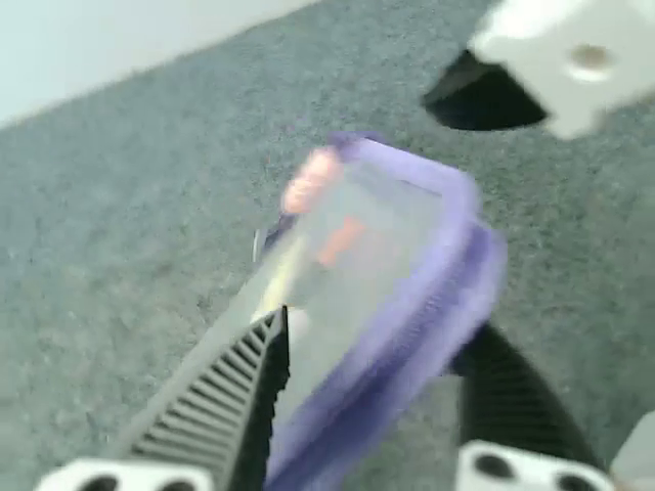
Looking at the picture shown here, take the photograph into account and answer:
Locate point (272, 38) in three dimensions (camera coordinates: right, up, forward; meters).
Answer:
(-0.058, 0.226, 0.505)

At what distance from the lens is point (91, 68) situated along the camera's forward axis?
442 mm

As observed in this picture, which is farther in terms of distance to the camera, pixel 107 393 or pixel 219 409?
pixel 107 393

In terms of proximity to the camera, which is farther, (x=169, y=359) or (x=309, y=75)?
(x=309, y=75)

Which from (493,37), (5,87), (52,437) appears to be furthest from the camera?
(5,87)

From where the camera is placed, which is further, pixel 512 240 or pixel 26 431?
pixel 512 240

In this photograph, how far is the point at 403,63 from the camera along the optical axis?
474mm

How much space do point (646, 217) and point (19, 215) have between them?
48.2cm

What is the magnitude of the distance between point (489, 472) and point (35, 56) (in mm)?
478

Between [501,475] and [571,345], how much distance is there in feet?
0.846

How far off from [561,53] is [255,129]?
32.9 centimetres

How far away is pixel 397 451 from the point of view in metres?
0.257

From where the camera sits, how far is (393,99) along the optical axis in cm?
43.9

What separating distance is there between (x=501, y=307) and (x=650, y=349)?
0.092m

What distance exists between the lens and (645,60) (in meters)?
0.109

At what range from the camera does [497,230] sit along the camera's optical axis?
34.6 centimetres

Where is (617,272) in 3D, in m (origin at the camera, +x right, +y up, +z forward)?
(0.204, -0.019, 0.324)

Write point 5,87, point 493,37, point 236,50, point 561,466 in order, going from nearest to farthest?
point 561,466
point 493,37
point 5,87
point 236,50

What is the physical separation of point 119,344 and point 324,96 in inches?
11.23

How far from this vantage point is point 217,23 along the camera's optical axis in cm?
49.1

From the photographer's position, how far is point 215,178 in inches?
15.02

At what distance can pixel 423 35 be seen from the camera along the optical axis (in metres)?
0.504

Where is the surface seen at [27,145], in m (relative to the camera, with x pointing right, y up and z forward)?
(-0.263, 0.088, 0.408)
